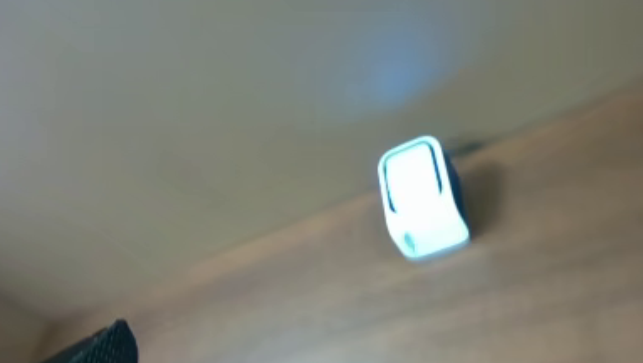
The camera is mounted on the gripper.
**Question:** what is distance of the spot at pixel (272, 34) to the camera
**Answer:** 25.5 inches

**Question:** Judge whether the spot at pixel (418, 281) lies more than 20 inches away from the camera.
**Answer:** Yep

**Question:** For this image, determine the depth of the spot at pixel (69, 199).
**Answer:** 35.0 inches

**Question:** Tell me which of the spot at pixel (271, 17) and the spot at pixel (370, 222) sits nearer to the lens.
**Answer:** The spot at pixel (271, 17)

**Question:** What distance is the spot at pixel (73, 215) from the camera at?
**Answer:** 36.1 inches

